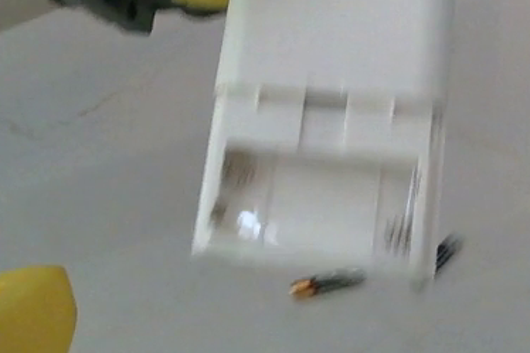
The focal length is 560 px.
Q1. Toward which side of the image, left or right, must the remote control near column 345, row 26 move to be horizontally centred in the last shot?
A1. Left.

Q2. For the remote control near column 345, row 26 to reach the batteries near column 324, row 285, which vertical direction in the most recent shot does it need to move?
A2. Down.

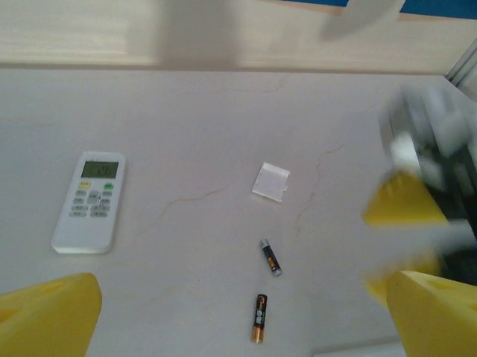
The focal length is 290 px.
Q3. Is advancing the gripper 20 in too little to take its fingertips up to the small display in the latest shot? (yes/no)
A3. No.

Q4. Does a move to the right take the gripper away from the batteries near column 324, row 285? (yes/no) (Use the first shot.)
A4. Yes.

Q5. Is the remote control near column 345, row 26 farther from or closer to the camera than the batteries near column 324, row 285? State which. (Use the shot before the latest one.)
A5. Closer.

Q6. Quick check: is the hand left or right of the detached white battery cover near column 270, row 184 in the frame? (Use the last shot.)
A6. Left.

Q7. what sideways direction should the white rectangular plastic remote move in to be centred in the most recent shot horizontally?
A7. Right.

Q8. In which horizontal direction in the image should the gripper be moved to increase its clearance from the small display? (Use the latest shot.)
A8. Right.

